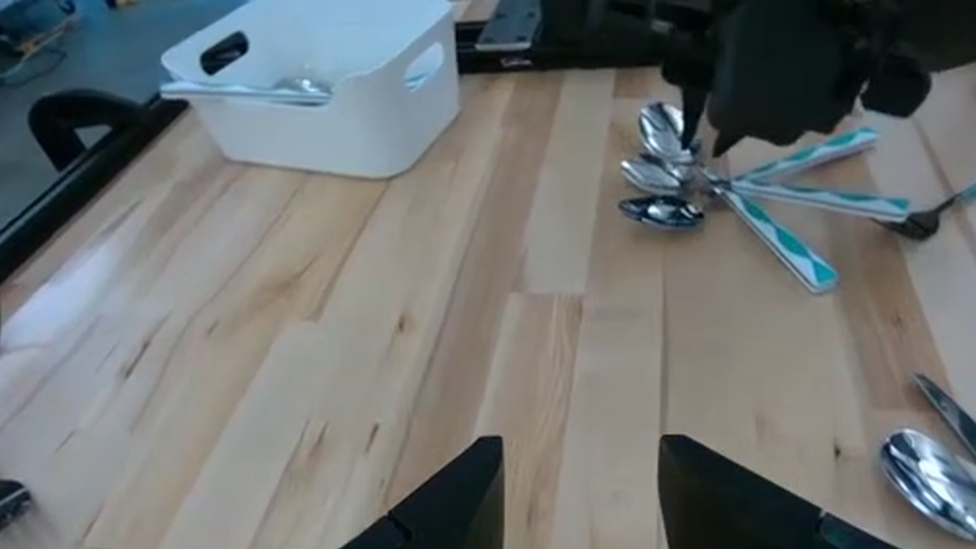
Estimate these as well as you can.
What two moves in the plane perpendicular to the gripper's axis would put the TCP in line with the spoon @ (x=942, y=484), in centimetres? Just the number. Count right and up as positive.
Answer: 15.6, -7.7
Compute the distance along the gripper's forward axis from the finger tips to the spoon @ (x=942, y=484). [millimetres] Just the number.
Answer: 119
